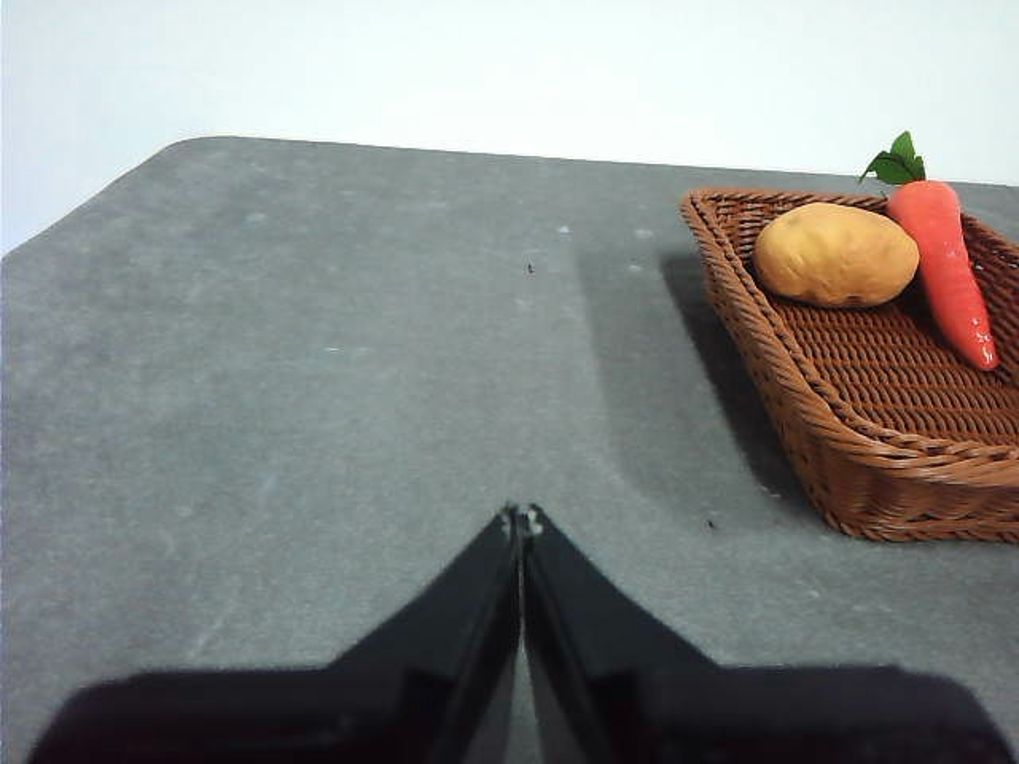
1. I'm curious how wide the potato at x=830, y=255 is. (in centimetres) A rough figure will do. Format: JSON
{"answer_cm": 6}
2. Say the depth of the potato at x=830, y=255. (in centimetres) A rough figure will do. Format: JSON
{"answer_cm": 43}
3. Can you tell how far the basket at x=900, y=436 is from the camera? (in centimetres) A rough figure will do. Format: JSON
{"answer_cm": 25}
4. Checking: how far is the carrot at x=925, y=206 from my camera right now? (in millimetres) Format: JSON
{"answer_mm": 451}
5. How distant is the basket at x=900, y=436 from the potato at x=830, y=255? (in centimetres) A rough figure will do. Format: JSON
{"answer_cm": 21}
